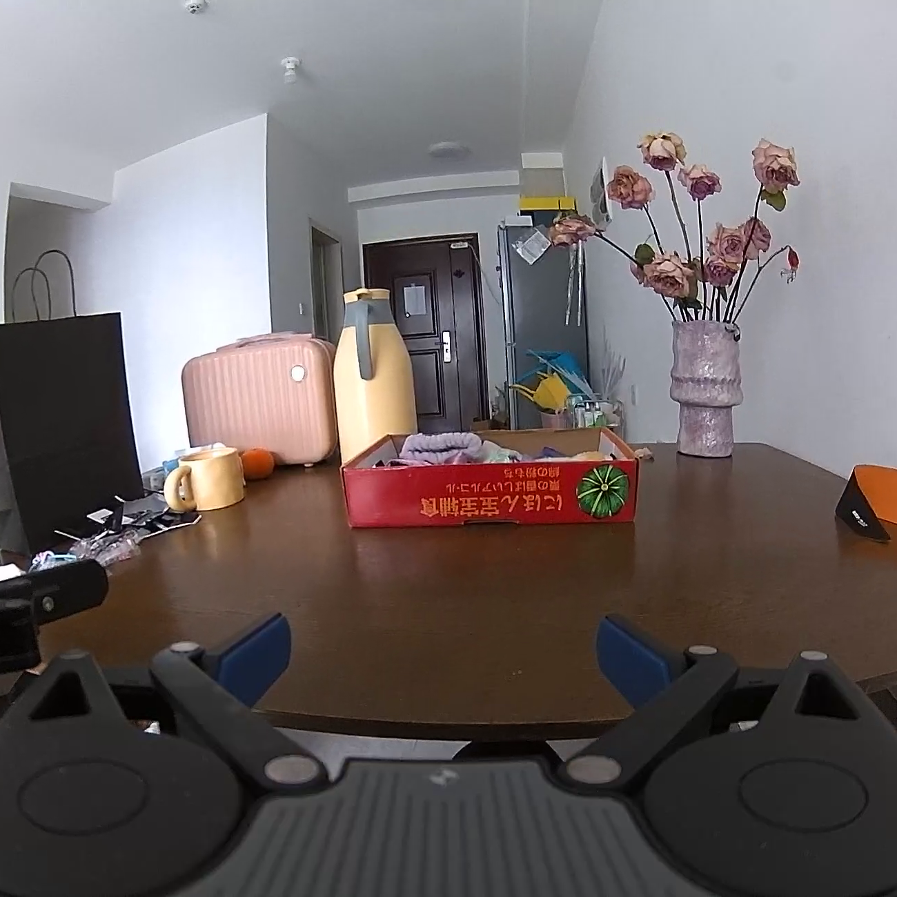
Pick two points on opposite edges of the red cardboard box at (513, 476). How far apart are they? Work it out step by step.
Physical size ~ 32.4 cm
Endpoints: (343, 480), (637, 474)
Size in the image = sqrt((637 - 343)**2 + (480 - 474)**2) = 294 px
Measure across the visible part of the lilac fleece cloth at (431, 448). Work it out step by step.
Physical size ~ 10.6 cm
Endpoints: (401, 450), (481, 447)
Size in the image = sqrt((481 - 401)**2 + (450 - 447)**2) = 80 px
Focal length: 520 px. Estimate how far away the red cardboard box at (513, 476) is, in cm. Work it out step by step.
Distance from the camera = focal length * physical size / size in the image = 520 * 32.4 / 294 = 57.3 cm
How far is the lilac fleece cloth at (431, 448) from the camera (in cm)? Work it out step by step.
Distance from the camera = focal length * physical size / size in the image = 520 * 10.6 / 80 = 68.9 cm
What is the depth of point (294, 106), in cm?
252.5
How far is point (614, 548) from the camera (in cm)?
47.8
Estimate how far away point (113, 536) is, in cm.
54.9
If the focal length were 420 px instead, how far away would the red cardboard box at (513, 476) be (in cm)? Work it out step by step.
Distance from the camera = focal length * physical size / size in the image = 420 * 32.4 / 294 = 46.3 cm
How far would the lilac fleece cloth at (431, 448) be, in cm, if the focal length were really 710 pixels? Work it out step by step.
Distance from the camera = focal length * physical size / size in the image = 710 * 10.6 / 80 = 94.1 cm
